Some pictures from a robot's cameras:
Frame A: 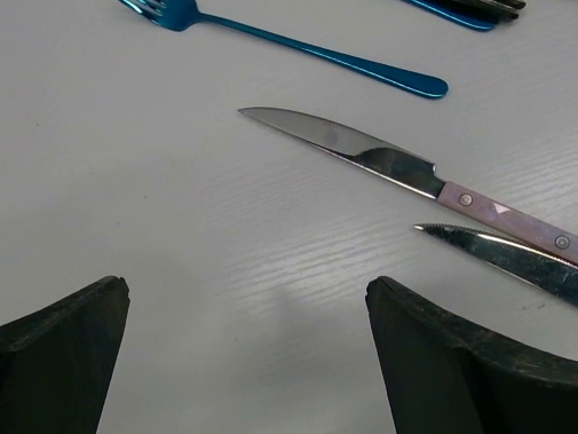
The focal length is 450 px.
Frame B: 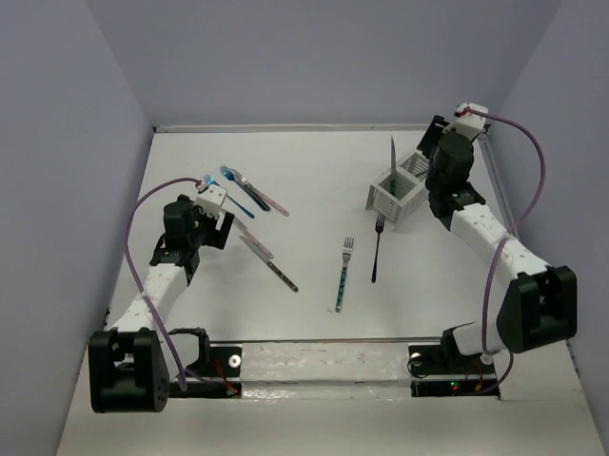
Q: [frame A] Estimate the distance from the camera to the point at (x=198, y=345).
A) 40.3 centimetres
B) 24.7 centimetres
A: B
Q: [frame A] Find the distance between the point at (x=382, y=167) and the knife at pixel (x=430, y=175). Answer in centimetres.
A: 2.4 centimetres
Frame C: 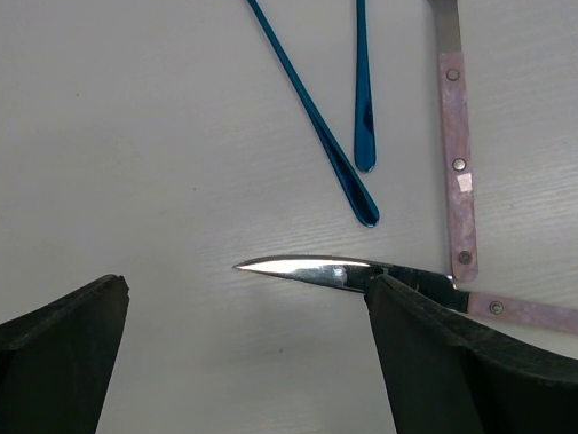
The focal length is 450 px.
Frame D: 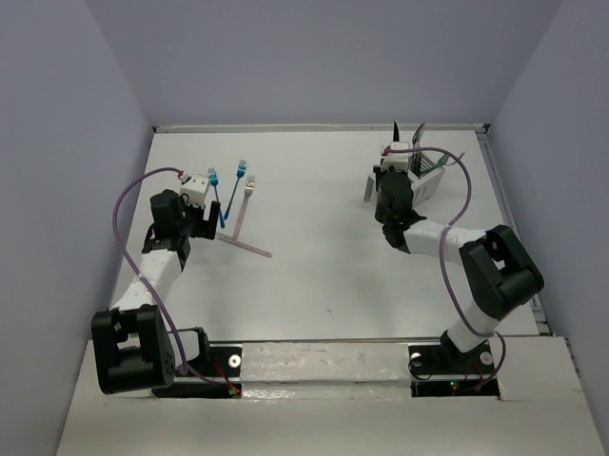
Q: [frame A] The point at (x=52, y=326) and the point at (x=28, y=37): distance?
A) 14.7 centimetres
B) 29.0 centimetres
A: B
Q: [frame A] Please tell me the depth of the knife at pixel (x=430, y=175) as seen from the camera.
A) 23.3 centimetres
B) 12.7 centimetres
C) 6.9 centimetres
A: A
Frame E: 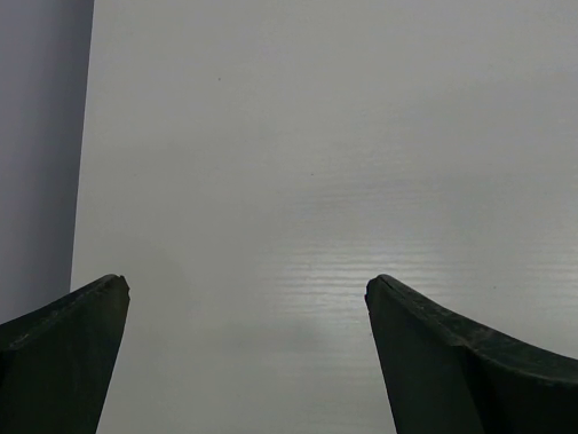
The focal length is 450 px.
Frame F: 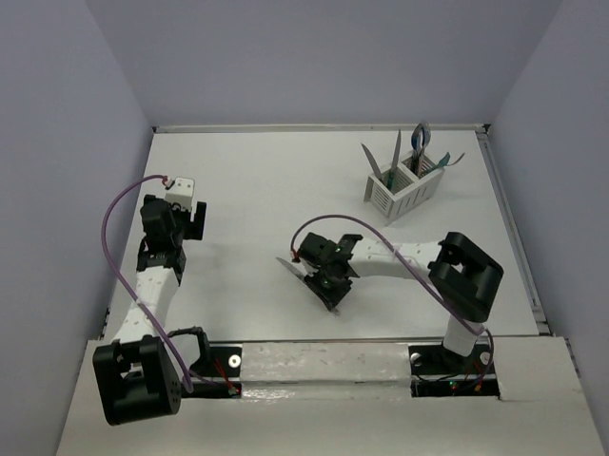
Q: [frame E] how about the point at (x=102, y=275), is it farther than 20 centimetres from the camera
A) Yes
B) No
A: A
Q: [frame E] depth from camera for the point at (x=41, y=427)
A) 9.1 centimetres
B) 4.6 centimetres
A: A
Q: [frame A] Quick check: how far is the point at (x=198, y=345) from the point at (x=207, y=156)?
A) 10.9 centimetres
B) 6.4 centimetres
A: A
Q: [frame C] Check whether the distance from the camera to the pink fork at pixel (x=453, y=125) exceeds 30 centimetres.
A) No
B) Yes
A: A
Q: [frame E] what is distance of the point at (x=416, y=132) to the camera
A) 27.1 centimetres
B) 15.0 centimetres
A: A
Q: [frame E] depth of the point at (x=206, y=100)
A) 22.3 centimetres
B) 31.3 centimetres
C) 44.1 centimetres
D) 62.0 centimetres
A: B
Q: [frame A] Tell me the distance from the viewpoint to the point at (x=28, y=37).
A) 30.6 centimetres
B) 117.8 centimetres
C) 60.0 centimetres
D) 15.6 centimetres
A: A
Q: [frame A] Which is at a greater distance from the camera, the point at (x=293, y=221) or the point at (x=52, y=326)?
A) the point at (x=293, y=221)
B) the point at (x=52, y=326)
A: A
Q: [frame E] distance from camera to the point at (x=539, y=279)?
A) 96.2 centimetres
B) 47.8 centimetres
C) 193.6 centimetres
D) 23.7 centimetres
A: D
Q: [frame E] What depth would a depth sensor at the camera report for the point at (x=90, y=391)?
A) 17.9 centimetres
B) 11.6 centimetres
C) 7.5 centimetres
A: B
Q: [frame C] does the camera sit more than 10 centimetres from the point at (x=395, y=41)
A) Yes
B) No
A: A
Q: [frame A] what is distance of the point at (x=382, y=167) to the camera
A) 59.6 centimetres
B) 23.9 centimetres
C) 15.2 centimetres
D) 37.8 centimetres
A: B
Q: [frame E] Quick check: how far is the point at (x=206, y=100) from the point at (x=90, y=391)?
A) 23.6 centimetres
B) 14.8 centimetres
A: A
